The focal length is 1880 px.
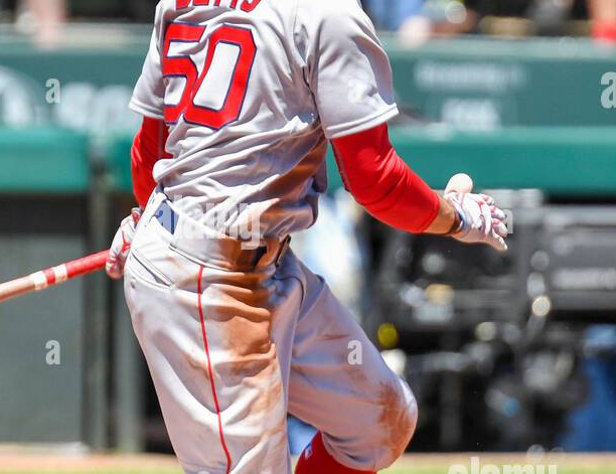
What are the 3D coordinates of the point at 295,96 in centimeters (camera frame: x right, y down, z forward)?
(-3, -31, 414)

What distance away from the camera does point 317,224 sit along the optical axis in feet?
28.9

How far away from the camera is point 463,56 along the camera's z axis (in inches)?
390

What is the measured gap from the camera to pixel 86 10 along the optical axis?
1050 cm

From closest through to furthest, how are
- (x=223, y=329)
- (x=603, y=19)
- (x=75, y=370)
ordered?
1. (x=223, y=329)
2. (x=75, y=370)
3. (x=603, y=19)

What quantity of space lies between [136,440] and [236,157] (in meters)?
4.71

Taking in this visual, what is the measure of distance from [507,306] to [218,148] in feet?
16.0

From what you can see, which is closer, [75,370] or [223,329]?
[223,329]

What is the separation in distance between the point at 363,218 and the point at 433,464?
4.04 feet

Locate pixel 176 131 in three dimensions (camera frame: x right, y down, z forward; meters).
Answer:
(-0.30, -0.24, 4.23)

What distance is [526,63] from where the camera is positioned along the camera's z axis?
10.0 metres

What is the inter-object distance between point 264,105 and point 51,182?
4694 mm

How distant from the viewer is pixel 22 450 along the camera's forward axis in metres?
8.53

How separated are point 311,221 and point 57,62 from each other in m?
5.73

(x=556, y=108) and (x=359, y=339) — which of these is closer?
(x=359, y=339)

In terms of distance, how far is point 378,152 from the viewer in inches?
160

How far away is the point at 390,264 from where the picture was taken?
8869 mm

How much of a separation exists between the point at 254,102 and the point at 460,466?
178 inches

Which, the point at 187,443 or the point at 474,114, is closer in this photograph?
the point at 187,443

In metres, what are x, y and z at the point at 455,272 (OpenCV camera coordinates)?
(0.69, 0.17, 8.88)

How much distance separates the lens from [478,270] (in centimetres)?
888

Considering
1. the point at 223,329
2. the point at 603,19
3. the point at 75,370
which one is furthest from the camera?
the point at 603,19

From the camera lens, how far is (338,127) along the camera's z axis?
4038 millimetres
